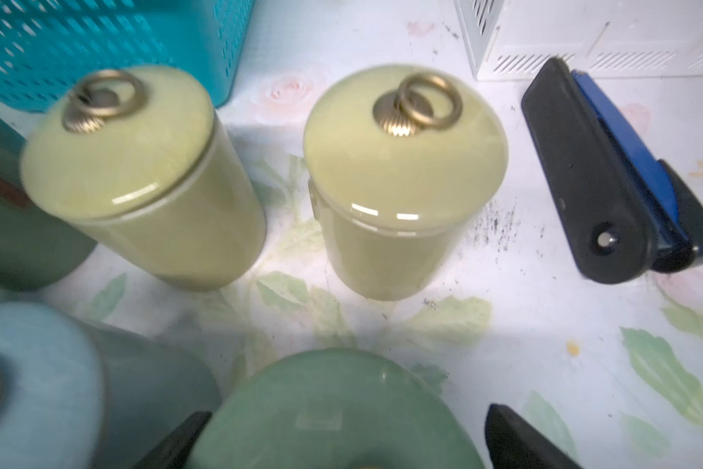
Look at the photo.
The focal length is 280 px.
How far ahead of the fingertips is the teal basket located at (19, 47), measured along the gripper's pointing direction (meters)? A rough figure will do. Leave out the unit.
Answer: 0.18
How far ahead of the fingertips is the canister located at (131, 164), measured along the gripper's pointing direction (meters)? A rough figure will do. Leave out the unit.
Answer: 0.05
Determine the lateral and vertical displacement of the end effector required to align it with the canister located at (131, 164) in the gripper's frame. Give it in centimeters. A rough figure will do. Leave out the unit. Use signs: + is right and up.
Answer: [-8, 7]
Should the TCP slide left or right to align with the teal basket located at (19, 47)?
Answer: left
